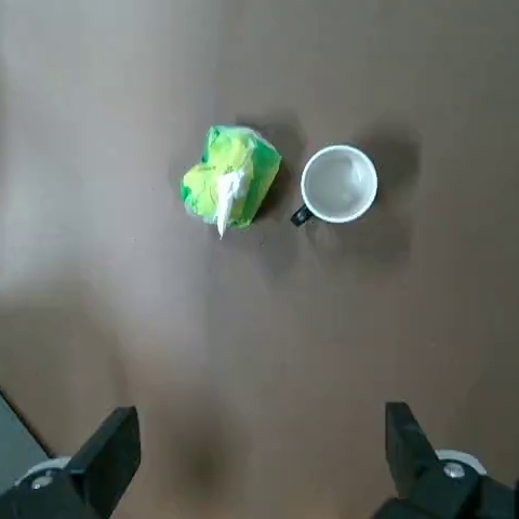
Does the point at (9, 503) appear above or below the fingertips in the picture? Below.
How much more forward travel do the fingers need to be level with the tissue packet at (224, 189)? 38.4 cm.
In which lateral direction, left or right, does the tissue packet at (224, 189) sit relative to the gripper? Left.
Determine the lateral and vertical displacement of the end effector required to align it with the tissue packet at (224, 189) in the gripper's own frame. Left by 7.4 cm and up by 10.1 cm.
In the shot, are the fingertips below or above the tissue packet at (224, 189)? Below.
